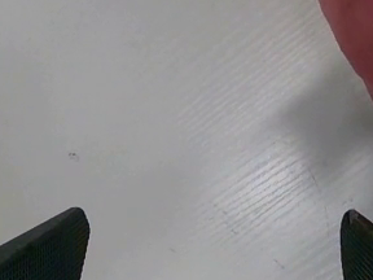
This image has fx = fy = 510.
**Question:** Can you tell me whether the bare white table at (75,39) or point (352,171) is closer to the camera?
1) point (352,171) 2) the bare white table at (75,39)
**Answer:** 1

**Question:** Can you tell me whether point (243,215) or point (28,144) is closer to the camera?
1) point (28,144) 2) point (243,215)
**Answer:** 2

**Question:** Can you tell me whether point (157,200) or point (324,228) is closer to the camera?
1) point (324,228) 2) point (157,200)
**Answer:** 1

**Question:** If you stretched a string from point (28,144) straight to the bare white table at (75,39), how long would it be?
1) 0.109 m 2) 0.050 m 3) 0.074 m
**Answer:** 3

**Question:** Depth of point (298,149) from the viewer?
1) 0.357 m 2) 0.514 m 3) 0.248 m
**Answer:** 3

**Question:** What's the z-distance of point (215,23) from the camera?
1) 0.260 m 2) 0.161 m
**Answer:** 1

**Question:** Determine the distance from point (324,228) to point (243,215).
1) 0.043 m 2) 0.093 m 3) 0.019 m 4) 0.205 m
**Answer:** 1

